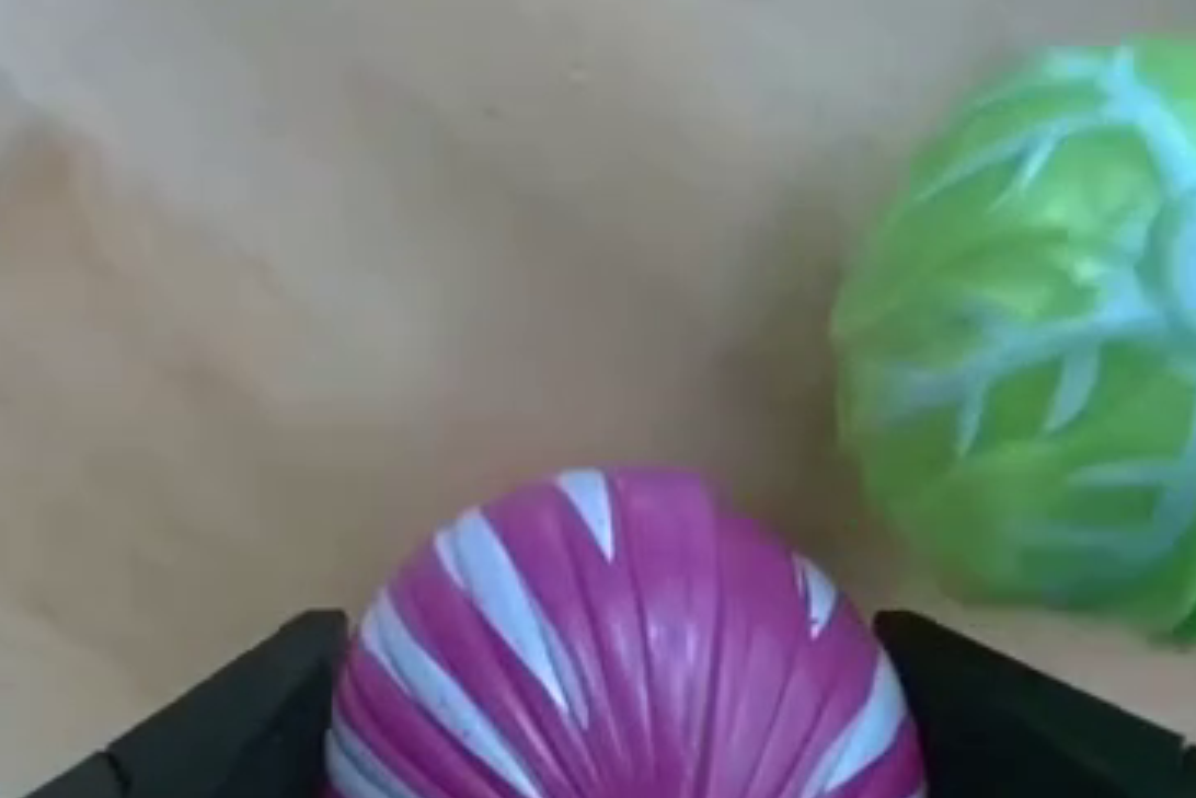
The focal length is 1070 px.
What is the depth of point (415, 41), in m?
0.105
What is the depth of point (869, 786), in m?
0.079
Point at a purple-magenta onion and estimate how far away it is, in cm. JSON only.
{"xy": [622, 750], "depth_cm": 7.4}
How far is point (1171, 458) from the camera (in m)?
0.076
